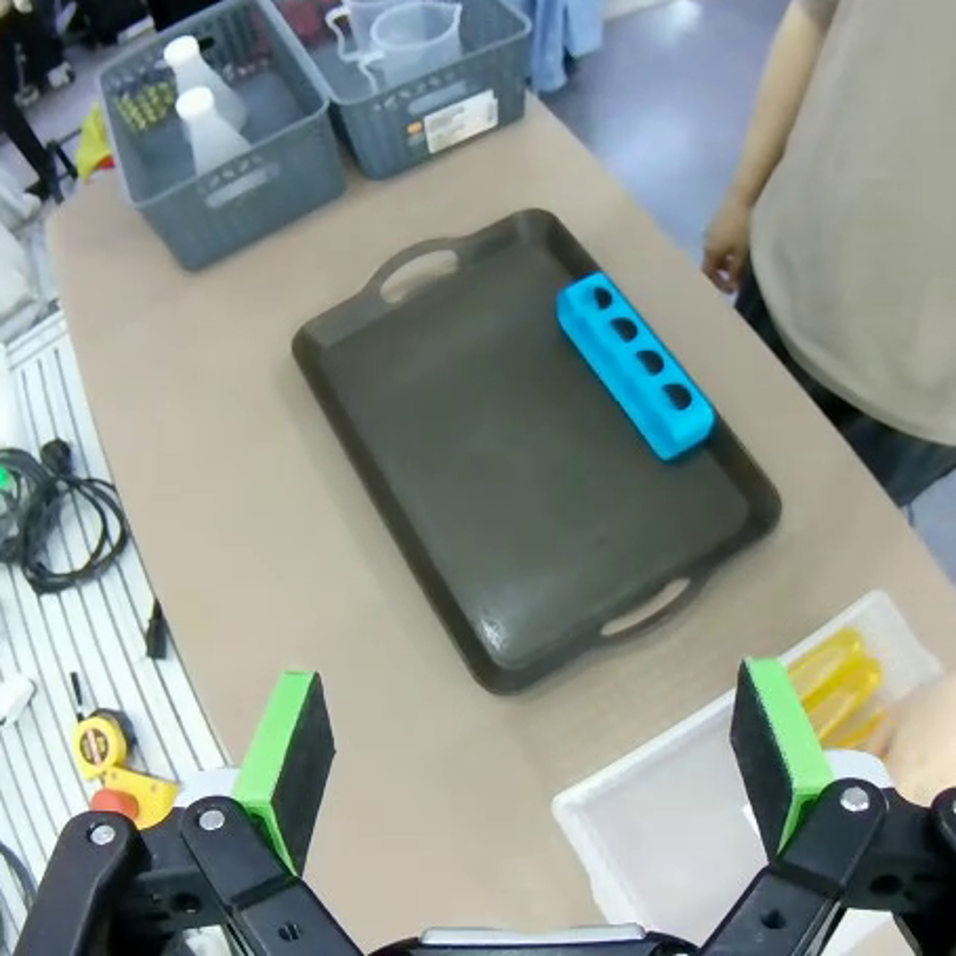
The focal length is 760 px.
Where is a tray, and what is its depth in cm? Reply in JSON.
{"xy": [549, 536], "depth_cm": 62.3}
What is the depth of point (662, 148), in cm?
195.7
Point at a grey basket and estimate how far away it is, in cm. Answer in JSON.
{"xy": [209, 215], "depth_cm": 69.9}
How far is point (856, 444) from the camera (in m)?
0.782
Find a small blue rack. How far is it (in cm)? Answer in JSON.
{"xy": [671, 410], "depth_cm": 59.7}
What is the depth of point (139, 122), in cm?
83.2
